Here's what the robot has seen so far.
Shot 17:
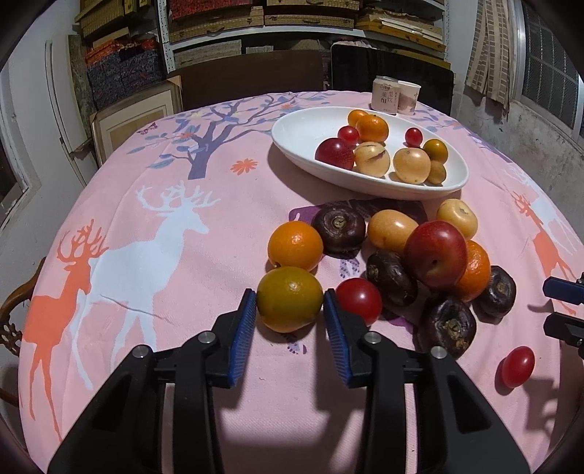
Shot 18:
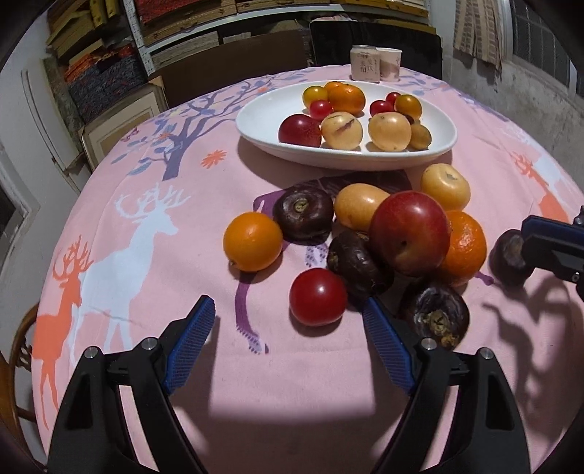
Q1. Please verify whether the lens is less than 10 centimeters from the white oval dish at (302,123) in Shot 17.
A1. no

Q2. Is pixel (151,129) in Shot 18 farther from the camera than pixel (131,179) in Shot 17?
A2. yes

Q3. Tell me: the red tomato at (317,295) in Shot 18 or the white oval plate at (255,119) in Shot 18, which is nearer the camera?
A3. the red tomato

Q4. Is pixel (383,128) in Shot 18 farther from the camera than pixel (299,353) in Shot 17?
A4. yes

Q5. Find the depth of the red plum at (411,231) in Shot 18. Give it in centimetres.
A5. 8.2 centimeters

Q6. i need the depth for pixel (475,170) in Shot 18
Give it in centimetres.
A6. 17.0 centimeters

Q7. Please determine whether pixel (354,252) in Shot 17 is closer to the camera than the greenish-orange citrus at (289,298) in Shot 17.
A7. no

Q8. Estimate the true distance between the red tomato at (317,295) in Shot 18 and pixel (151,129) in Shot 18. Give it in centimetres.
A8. 51.2 centimeters

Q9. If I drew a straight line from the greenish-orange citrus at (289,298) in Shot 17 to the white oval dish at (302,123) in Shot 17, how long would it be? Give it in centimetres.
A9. 27.6 centimeters

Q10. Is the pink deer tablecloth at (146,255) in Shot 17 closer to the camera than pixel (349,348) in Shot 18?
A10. no

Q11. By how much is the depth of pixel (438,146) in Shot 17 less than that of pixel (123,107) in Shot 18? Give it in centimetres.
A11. 63.3 centimeters

